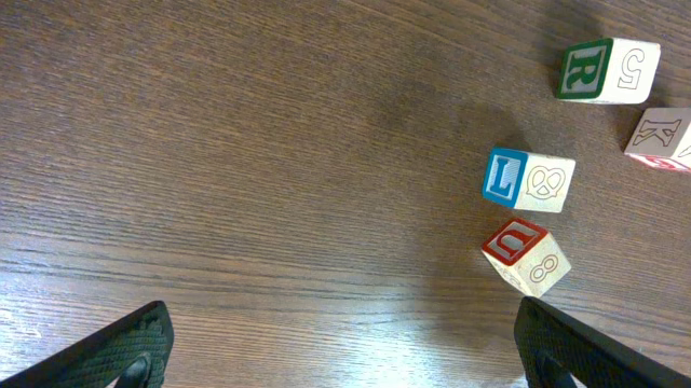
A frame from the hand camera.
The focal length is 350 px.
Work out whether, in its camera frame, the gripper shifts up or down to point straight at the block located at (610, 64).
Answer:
up
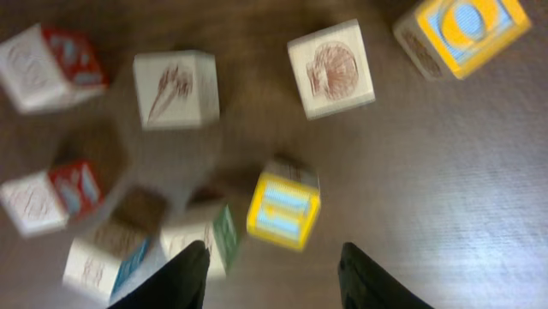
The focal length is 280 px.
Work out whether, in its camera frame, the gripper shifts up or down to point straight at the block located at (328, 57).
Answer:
up
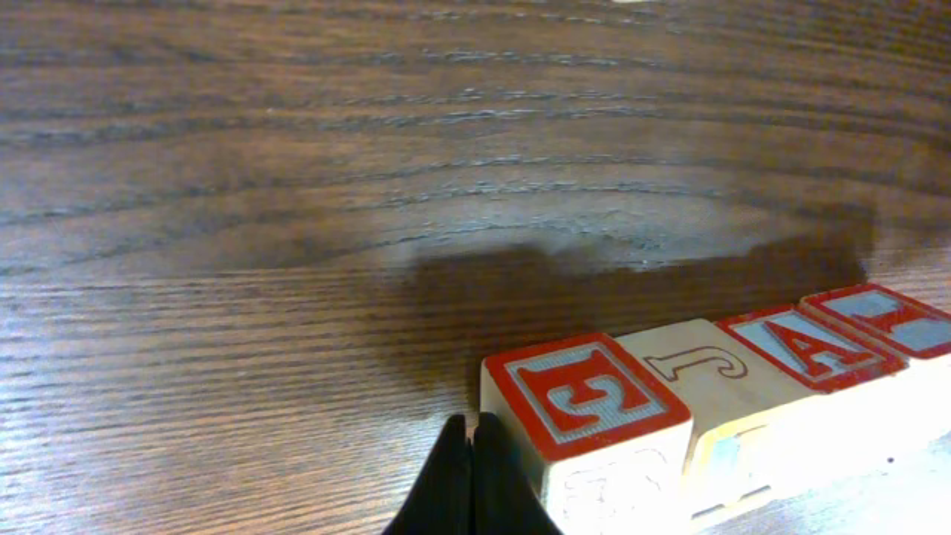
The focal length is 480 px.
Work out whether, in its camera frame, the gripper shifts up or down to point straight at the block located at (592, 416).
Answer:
up
